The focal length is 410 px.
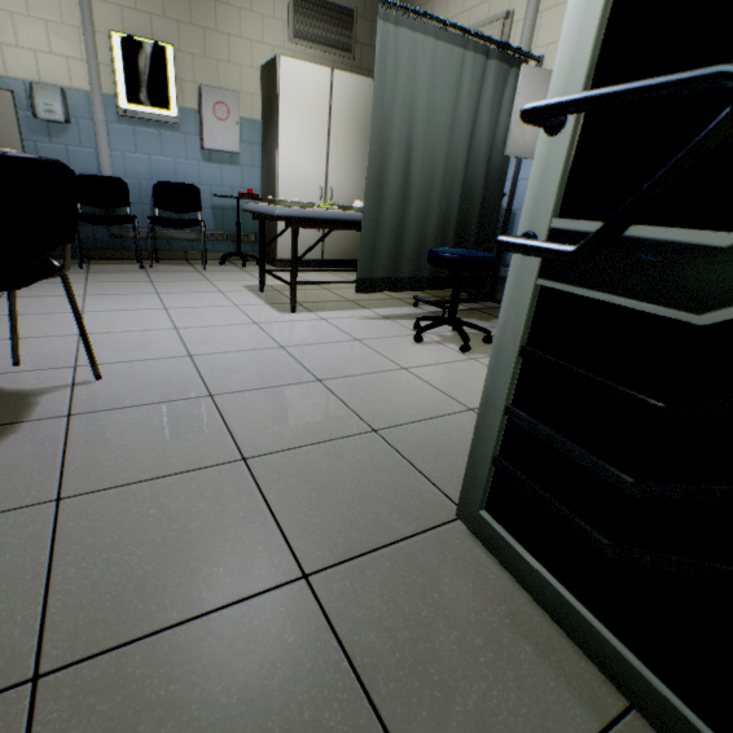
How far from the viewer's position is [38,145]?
3.90m

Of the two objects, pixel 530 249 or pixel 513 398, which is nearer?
pixel 530 249

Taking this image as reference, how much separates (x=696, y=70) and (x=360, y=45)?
19.2 ft

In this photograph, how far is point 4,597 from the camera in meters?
0.80

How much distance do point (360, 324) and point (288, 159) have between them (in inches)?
106

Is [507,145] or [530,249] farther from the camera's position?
[507,145]

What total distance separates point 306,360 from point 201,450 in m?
0.93

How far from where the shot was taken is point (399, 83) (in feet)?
8.66

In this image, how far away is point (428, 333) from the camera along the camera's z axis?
9.53 feet

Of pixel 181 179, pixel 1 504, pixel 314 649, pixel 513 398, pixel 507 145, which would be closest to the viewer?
pixel 314 649

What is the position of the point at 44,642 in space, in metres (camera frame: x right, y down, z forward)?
(-0.59, 0.51, 0.73)

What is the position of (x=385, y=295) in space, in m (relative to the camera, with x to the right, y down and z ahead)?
(0.17, -0.67, 3.99)

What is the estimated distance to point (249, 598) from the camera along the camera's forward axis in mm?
865

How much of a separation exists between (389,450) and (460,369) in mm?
973

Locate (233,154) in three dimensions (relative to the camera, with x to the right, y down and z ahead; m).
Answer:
(-1.56, -2.47, 4.81)

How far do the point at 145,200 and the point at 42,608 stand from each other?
4.74 metres

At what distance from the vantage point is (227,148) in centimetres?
458

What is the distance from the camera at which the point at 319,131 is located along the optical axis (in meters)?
4.65

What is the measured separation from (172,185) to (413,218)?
2967 mm

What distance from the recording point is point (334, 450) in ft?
4.69

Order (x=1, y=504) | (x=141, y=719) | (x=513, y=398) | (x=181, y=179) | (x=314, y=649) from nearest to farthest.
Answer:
(x=141, y=719)
(x=314, y=649)
(x=513, y=398)
(x=1, y=504)
(x=181, y=179)

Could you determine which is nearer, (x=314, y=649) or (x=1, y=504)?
(x=314, y=649)

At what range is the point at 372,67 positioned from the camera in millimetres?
5287
